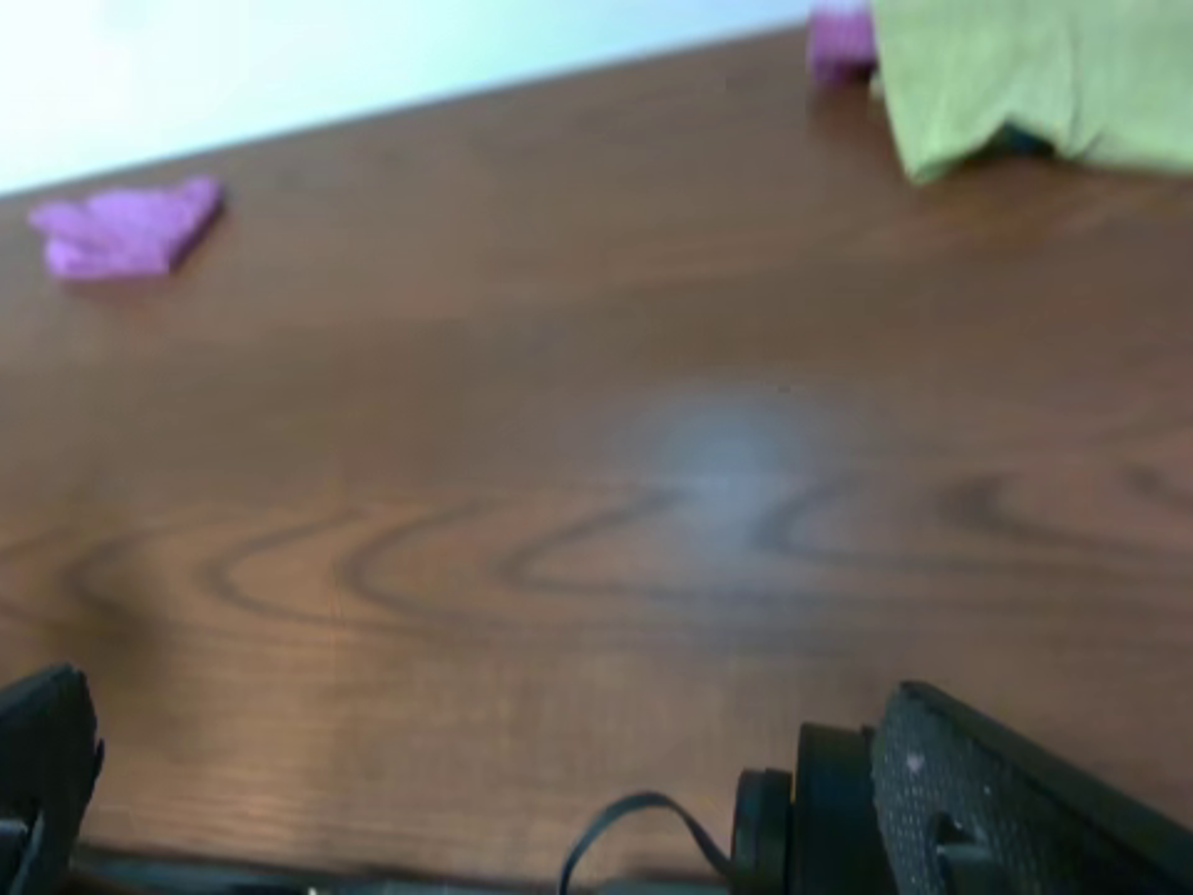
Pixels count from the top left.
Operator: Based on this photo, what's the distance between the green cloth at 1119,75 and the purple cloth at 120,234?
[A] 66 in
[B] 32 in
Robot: [B] 32 in
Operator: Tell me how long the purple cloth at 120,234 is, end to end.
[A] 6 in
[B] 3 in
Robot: [A] 6 in
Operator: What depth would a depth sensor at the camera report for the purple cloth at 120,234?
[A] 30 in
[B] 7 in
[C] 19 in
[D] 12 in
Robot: [A] 30 in
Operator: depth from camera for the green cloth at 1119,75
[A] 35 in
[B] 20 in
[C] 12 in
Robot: [B] 20 in
